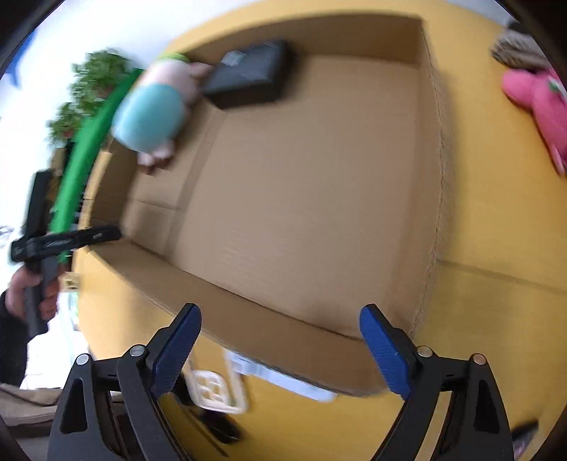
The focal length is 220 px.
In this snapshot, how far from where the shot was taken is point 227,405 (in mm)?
190

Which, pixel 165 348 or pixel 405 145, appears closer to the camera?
pixel 165 348

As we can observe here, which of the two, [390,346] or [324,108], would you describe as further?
[324,108]

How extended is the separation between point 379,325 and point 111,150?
15.38 inches

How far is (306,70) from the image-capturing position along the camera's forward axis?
0.733 ft

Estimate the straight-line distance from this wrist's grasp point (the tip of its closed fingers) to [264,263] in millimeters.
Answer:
74

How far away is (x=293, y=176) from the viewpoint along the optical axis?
20.4 cm

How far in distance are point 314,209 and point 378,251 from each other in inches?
2.64

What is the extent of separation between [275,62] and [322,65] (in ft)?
0.221

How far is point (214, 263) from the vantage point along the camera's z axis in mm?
223

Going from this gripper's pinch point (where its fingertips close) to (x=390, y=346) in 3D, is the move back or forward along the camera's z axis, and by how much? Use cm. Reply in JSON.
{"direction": "back", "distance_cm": 5.5}

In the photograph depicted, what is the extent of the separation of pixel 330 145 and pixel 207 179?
150 millimetres

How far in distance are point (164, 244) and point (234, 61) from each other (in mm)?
263

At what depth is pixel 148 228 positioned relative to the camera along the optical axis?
0.901 feet

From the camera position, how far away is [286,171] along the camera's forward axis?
0.208m

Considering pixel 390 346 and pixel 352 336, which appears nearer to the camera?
pixel 390 346

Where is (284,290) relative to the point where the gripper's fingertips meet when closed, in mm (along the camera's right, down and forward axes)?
(2, 7, 58)

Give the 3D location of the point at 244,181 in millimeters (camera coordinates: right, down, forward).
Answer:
(-38, -63, 226)

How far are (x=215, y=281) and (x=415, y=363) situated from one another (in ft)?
0.645

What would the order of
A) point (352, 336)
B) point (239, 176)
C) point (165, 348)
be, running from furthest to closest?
point (239, 176), point (352, 336), point (165, 348)

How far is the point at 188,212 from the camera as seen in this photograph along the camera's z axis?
0.251 metres

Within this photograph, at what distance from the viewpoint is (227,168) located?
0.240 meters

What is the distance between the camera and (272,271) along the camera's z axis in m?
0.195

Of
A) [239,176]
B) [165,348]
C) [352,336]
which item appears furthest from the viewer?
[239,176]

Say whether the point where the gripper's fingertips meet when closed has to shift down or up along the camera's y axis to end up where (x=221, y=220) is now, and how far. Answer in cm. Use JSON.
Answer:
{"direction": "up", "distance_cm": 5.9}

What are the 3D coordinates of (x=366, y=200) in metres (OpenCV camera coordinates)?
(0.073, -0.034, 0.173)

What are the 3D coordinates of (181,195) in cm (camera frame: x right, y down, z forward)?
(-13.1, -6.0, 26.1)
